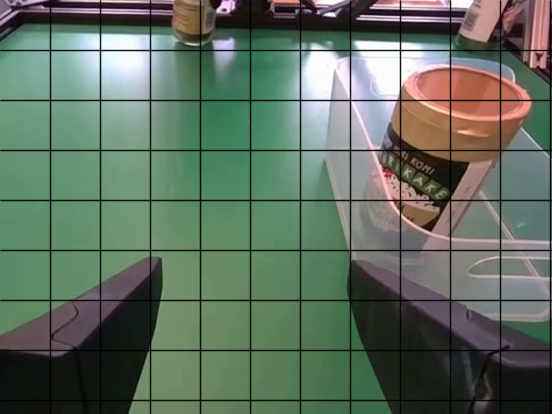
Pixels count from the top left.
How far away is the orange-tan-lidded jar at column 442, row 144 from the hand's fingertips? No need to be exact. 12 cm.
